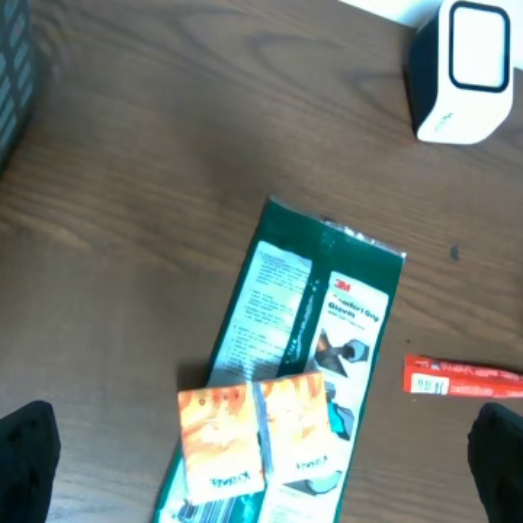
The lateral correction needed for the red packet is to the right.
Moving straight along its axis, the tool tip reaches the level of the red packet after 10.8 inches.
